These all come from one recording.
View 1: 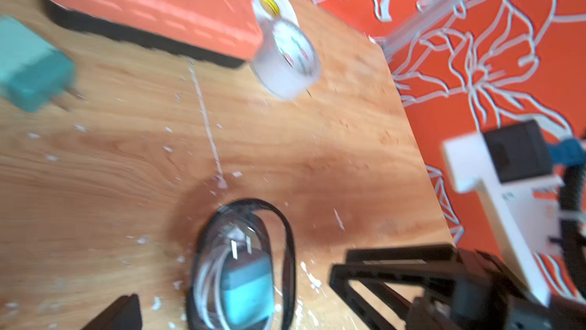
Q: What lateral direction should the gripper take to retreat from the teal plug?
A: right
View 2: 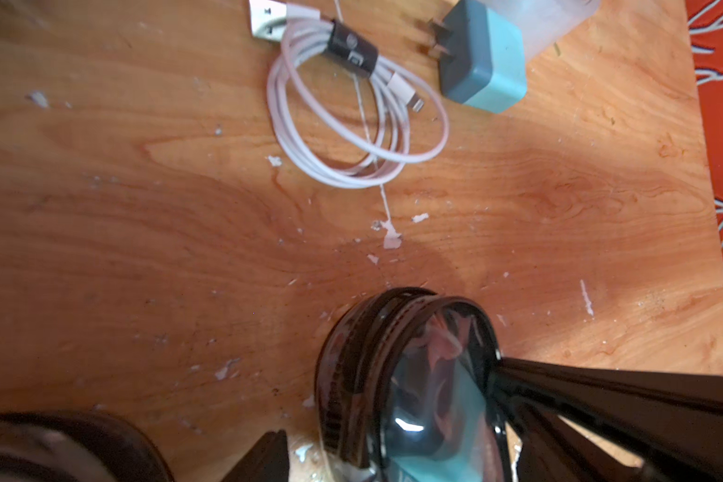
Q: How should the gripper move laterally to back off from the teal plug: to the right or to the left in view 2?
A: left
